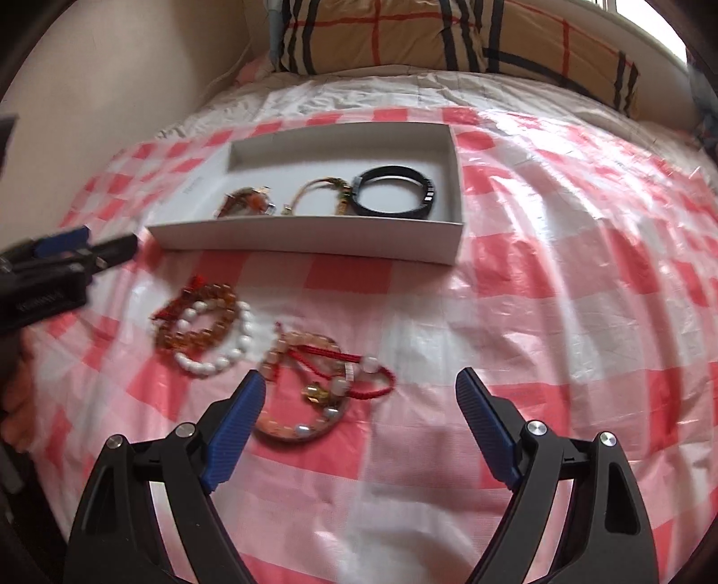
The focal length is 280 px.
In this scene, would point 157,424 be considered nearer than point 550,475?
No

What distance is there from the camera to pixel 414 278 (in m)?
0.175

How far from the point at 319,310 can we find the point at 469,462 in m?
0.121

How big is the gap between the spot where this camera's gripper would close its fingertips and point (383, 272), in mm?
78

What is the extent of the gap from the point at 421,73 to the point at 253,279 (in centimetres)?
71.6

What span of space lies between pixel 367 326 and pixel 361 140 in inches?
9.18

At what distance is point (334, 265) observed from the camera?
18.9 centimetres

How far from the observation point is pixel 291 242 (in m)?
0.192

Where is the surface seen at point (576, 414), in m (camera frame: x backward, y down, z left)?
(-0.103, 0.059, -0.113)

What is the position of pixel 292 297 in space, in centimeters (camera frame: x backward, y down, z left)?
(-17.8, -0.3, 4.5)

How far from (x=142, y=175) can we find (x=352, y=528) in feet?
2.112

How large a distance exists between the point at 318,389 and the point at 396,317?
0.061m

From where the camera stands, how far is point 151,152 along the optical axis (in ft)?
1.411

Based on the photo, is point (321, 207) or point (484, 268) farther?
point (321, 207)

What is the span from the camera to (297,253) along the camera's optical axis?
200mm

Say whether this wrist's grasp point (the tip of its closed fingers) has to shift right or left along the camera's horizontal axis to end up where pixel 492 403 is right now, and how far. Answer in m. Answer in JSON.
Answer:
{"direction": "right", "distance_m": 0.045}

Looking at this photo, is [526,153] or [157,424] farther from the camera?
[526,153]

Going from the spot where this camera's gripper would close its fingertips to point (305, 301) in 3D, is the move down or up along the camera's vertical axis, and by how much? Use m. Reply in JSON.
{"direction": "up", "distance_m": 0.037}

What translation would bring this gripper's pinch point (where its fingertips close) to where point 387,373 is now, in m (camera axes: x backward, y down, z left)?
(-0.013, 0.002, -0.013)

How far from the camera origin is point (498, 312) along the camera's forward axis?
149 mm

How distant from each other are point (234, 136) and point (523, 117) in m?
0.526

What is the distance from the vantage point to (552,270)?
0.503 ft

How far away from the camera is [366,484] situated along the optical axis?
10.6 centimetres

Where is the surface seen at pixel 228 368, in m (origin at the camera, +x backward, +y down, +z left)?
(-0.150, 0.041, 0.080)

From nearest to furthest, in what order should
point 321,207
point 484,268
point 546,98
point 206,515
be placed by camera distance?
point 206,515
point 484,268
point 321,207
point 546,98

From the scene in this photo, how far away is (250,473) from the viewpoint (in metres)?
0.110

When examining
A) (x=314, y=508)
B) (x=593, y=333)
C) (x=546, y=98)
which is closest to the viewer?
(x=314, y=508)
